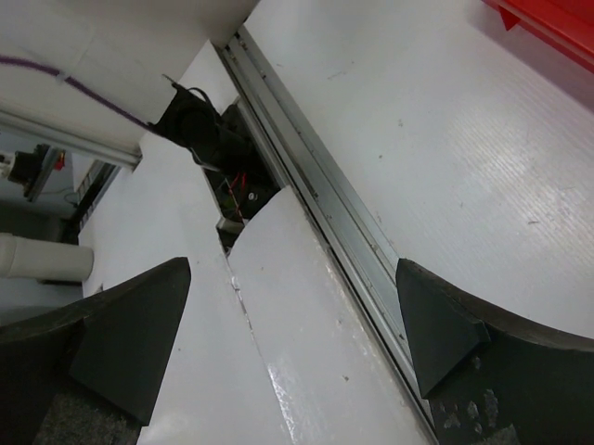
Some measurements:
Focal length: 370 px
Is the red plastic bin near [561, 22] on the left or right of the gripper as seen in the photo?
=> right
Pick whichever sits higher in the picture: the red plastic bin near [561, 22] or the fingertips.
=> the red plastic bin near [561, 22]
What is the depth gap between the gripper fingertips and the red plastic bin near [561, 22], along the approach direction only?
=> 168 millimeters
